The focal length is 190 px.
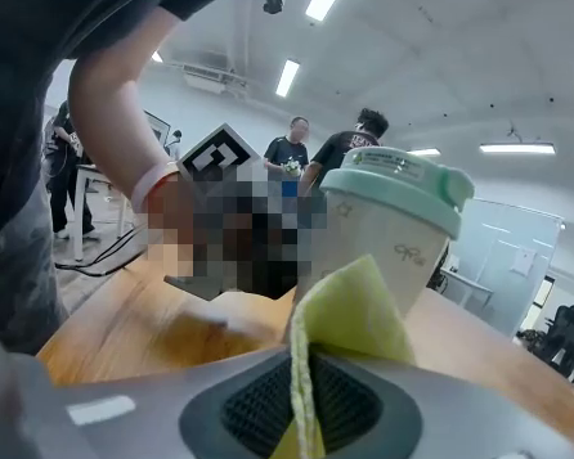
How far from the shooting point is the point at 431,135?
375.9 centimetres

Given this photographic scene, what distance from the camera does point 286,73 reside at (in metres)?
2.827

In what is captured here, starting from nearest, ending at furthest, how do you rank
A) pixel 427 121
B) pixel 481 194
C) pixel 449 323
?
pixel 449 323
pixel 481 194
pixel 427 121

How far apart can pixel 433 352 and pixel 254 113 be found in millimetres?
5611

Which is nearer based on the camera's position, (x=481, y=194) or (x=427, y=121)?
(x=481, y=194)

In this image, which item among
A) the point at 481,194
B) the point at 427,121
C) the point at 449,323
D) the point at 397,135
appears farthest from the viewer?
the point at 397,135

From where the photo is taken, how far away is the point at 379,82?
10.725ft

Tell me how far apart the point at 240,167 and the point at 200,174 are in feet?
0.132

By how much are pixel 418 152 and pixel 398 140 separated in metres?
1.460

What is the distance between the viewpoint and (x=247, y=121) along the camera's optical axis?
473.4 centimetres

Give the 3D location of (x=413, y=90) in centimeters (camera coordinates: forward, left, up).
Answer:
(295.6, -237.3, 278.1)

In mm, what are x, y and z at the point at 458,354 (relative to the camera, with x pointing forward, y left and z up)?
(246, -327, -234)

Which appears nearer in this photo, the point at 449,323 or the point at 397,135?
the point at 449,323

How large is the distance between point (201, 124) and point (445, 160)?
616.0 centimetres

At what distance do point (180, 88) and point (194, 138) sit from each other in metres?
1.443

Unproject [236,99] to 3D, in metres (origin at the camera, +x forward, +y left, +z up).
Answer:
(4.550, 1.332, 3.335)

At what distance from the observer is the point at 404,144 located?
4749mm

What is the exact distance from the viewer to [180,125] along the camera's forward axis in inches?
175.15

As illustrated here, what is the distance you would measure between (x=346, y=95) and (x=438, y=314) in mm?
5237

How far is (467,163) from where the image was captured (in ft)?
11.045

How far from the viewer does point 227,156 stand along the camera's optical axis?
0.181m

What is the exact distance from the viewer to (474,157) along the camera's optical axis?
318.0cm
